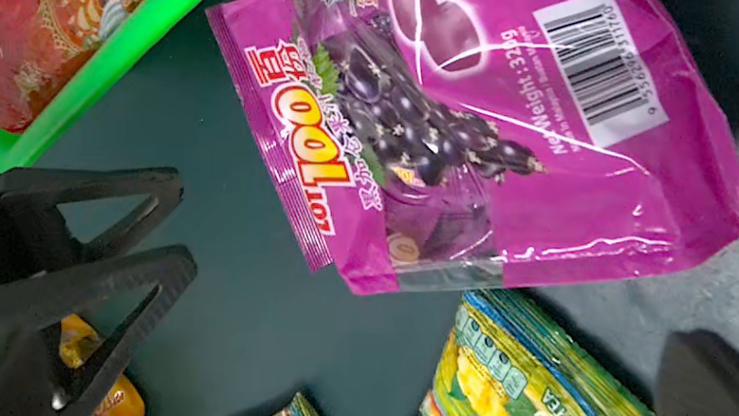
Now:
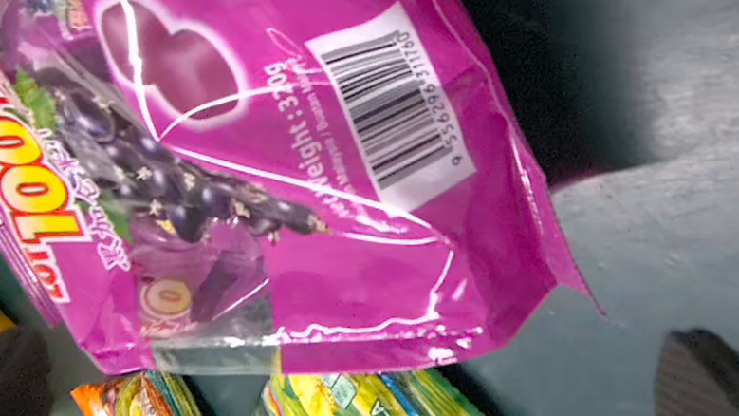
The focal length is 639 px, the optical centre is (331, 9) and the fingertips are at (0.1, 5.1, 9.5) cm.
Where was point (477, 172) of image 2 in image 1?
[669, 121]
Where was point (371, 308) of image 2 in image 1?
[580, 231]
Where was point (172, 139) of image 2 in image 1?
[430, 85]
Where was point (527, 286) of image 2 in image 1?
[713, 222]
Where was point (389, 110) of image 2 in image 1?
[597, 70]
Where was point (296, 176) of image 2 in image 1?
[522, 117]
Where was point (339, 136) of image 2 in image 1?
[556, 87]
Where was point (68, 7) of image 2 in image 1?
out of view
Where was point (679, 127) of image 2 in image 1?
out of view
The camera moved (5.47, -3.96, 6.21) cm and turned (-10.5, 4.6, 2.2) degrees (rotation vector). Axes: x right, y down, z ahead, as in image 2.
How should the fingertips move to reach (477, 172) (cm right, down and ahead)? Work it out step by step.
Same point in image 1: (669, 121)
Lens distortion: small
Without the rotation = (669, 121) rotated by (10.5, -4.6, -2.2) degrees = (604, -11)
Disparity in y = -11 - 172 = -183 px
Pixels from centre = -11 - 9 = -20 px
Depth = (focal length × move down - pixels from centre × move ahead) / disparity = (639 × (-3.96) - (-20) × 6.21) / (-183) = (-2530.44 - (-124.2)) / (-183) = -2406.24 / (-183) = 13.1 cm
Right of the camera ≈ 3.0 cm
Down from the camera ≈ 3.1 cm
From the fingertips = (right, down, depth) - fingertips = (3.0, 3.1, 13.1) - (0.1, 5.1, 9.5) = (2.9, -2.0, 3.6) cm
Between the fingers? no
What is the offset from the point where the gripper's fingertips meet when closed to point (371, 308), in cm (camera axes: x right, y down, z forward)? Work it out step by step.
Same point in image 1: (580, 231)
Lens distortion: small
Without the rotation = (580, 231) rotated by (10.5, -4.6, -2.2) degrees = (519, 94)
Disparity in y = 94 - 308 = -214 px
Pixels from centre = 94 - 9 = 85 px
Depth = (focal length × move down - pixels from centre × move ahead) / disparity = (639 × (-3.96) - 85 × 6.21) / (-214) = (-2530.44 - 527.85) / (-214) = -3058.29 / (-214) = 14.3 cm
Right of the camera ≈ 0.9 cm
Down from the camera ≈ 6.2 cm
From the fingertips = (right, down, depth) - fingertips = (0.9, 6.2, 14.3) - (0.1, 5.1, 9.5) = (0.8, 1.1, 4.8) cm
Between the fingers? no
